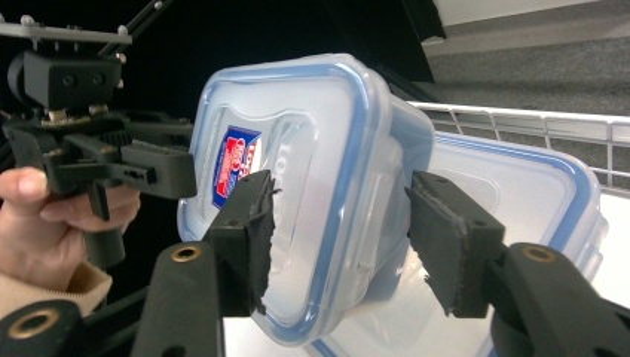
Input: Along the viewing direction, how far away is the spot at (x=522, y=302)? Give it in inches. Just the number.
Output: 2.2
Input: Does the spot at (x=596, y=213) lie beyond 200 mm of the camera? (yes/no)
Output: no
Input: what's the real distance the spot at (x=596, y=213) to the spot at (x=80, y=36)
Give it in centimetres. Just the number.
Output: 28.7
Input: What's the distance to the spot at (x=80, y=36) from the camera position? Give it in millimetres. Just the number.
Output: 208
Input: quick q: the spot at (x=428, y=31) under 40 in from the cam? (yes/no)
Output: no
